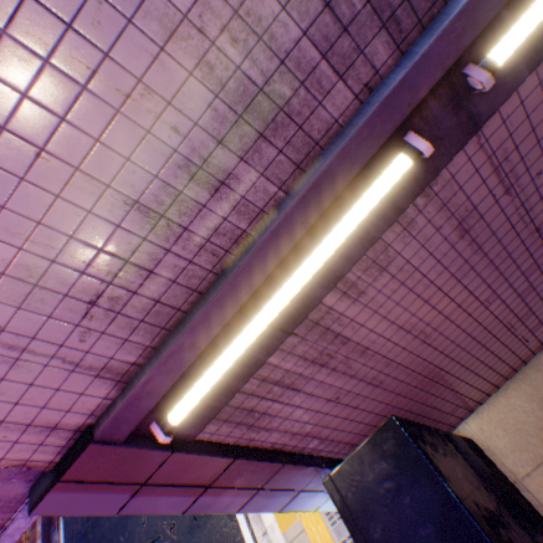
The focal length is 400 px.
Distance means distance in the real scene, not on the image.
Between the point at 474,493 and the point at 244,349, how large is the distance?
2374mm

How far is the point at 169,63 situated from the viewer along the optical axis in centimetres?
137

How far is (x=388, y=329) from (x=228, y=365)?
1.39 meters

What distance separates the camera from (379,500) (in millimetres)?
3502

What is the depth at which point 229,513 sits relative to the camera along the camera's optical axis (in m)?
7.13

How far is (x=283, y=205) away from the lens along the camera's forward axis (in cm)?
196

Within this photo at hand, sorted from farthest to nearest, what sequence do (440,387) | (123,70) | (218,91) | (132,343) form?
(440,387), (132,343), (218,91), (123,70)

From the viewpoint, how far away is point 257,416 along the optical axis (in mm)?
3113

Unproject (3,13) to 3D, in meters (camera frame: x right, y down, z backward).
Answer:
(-0.82, -0.79, -1.07)

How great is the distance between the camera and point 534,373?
4.93 m

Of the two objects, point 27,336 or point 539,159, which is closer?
point 27,336

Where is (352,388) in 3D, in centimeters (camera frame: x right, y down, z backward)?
(65, 94, -350)

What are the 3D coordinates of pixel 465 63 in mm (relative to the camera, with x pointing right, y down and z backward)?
(966, -1046, -1964)

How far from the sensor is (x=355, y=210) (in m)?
2.17

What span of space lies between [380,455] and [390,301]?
1.45 m

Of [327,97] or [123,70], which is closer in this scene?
[123,70]

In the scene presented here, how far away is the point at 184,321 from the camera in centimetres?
215

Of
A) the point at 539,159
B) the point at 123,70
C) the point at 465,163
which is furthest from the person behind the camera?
the point at 539,159

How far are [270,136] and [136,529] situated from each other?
9.16m

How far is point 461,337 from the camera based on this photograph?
3853 millimetres

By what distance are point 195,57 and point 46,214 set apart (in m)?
0.85

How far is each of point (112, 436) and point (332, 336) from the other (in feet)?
5.05

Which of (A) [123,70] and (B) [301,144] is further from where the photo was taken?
(B) [301,144]
